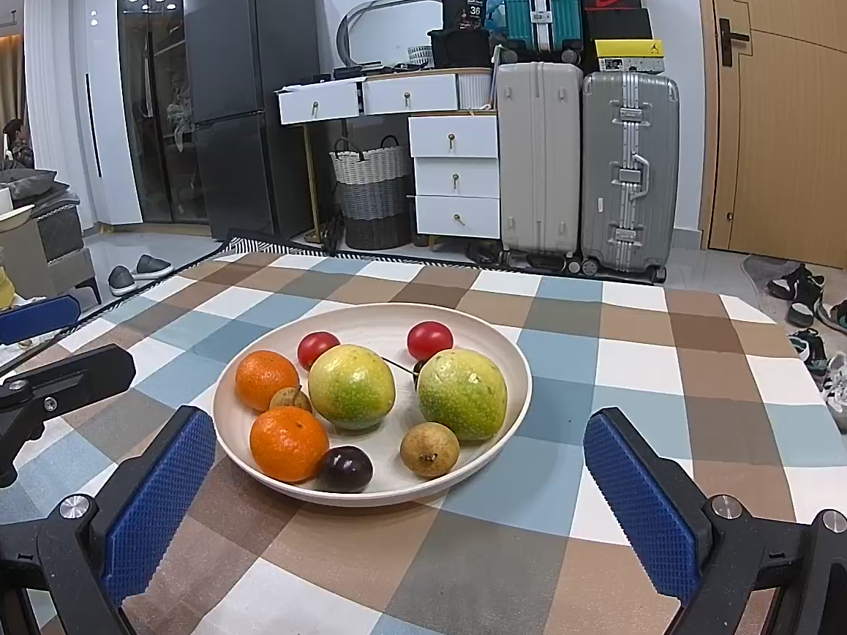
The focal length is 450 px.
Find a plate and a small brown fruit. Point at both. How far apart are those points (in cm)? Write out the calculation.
Plate: pixel (380, 328), depth ~ 35.6 cm
Small brown fruit: pixel (429, 450), depth ~ 21.0 cm
Difference in the image plane ~ 5.6 cm
Depth difference = 35.6 - 21.0 = 14.6 cm
Straight-line distance = sqrt(difference in the image plane**2 + depth difference**2) = sqrt(5.6**2 + 14.6**2) = 15.6 cm
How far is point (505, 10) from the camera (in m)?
1.405
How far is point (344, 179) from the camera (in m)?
1.878
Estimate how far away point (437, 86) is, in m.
1.557
